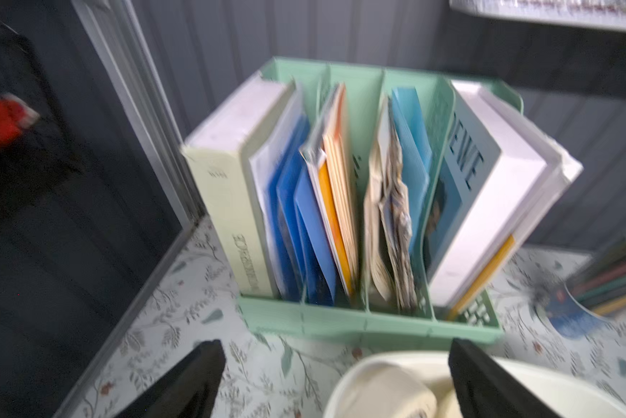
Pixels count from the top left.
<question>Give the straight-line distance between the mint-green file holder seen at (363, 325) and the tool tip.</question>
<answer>22.8 cm</answer>
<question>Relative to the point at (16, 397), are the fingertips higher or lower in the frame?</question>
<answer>higher</answer>
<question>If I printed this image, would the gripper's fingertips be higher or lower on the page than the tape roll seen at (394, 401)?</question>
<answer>higher</answer>
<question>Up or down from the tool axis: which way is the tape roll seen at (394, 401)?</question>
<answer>down</answer>
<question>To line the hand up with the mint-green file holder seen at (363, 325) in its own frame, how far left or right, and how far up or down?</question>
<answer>right: 3.9 cm and down: 16.7 cm</answer>
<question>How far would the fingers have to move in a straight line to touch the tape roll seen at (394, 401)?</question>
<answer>18.7 cm</answer>
